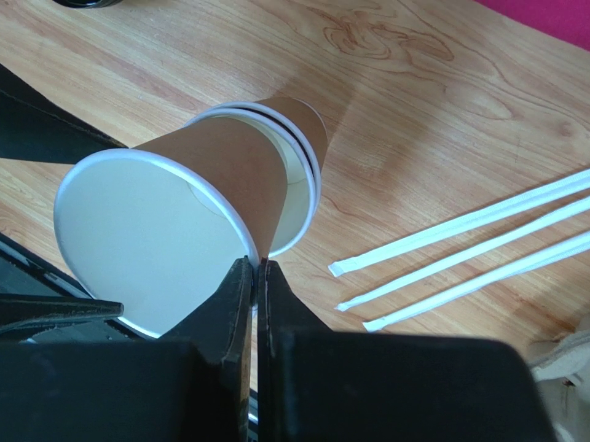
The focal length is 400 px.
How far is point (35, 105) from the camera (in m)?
0.152
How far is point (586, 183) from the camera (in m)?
0.245
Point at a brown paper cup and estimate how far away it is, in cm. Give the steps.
Location: (168, 204)
Endpoints: (78, 279), (270, 138)
Span in pixels = sqrt((270 - 78)**2 + (279 - 138)**2) = 238 px
Physical span ~ 10.8 cm
Depth = focal length * physical span / span in pixels = 400 * 10.8 / 238 = 18.2 cm
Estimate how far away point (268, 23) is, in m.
0.273
